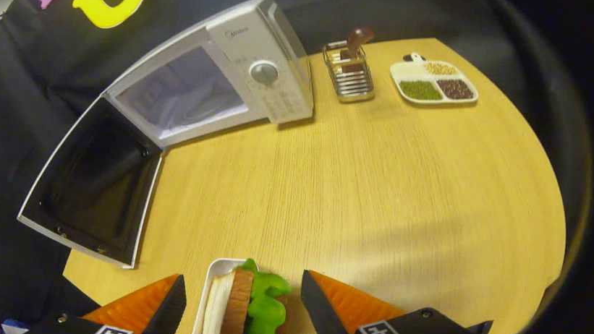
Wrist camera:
Operator: Which one's nearer, point (264, 23) or point (111, 130)?
Robot: point (264, 23)
Operator: Which one's nearer, point (272, 217) or point (399, 256)?
Robot: point (399, 256)
Operator: Which one's nearer, point (202, 273) or point (197, 233)?
Robot: point (202, 273)
Operator: Range to point (302, 197), in mm?
Robot: 312
Operator: Kindly provide the distance between point (197, 233) and point (202, 273). Use mm.
Robot: 77
